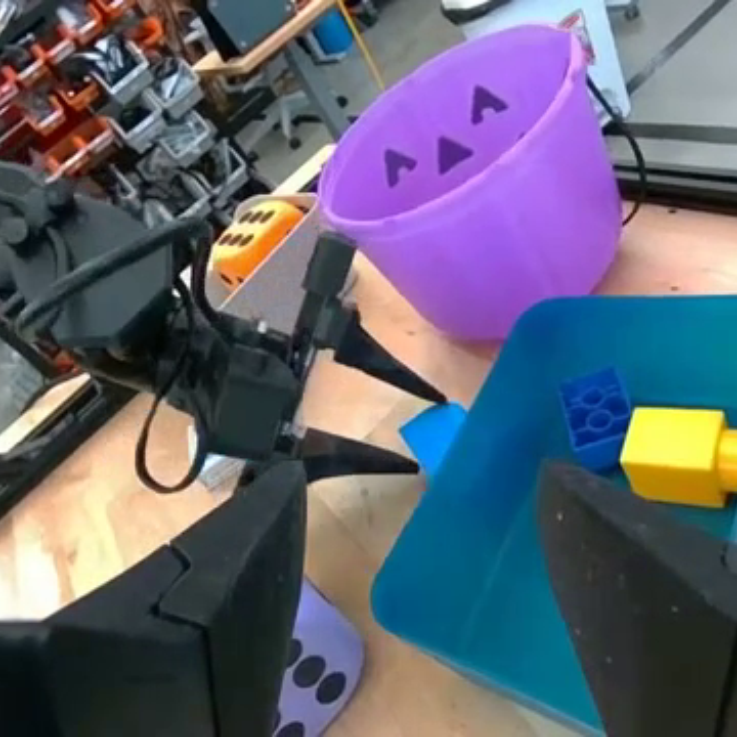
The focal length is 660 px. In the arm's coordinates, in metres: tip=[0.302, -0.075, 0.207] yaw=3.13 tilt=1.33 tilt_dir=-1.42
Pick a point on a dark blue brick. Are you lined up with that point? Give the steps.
Dark blue brick: pixel (590, 404)
Spot straight below the gripper: below the picture
Error right in the picture ≈ 0.019 m
Error up in the picture ≈ 0.182 m
Picture right, in the arm's axes = (cos(yaw), sin(yaw)) = (cos(3.13), sin(3.13)) = (-1.000, 0.012)
Picture up, in the arm's axes = (-sin(yaw), cos(yaw)) = (-0.012, -1.000)
Move = error right * picture right + error up * picture up = 0.019 * (-1.000, 0.012) + 0.182 * (-0.012, -1.000) = (-0.021, -0.182) m
Goal = tip + move = (0.302, -0.075) + (-0.021, -0.182) = (0.281, -0.257) m
Distance to move = sqrt((-0.021)^2 + (-0.182)^2) = 0.183 m
Lined up (within 0.02 m)? 0.183 >= 0.02, so no
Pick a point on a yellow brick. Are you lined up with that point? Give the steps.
Yellow brick: pixel (674, 455)
Spot straight below the gripper: below the picture
Error right in the picture ≈ 0.043 m
Error up in the picture ≈ 0.126 m
Picture right, in the arm's axes = (cos(yaw), sin(yaw)) = (cos(3.13), sin(3.13)) = (-1.000, 0.012)
Picture up, in the arm's axes = (-sin(yaw), cos(yaw)) = (-0.012, -1.000)
Move = error right * picture right + error up * picture up = 0.043 * (-1.000, 0.012) + 0.126 * (-0.012, -1.000) = (-0.045, -0.125) m
Goal = tip + move = (0.302, -0.075) + (-0.045, -0.125) = (0.257, -0.200) m
Distance to move = sqrt((-0.045)^2 + (-0.125)^2) = 0.133 m
Lined up (within 0.02 m)? 0.133 >= 0.02, so no
